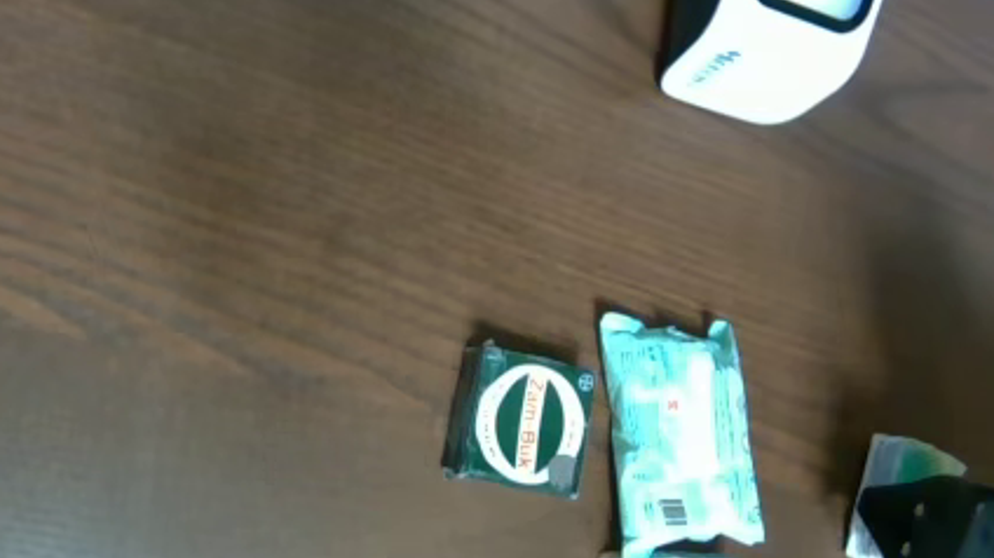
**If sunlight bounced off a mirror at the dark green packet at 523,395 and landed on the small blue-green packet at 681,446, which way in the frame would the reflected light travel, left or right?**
Right

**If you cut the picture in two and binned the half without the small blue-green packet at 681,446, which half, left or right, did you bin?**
Left

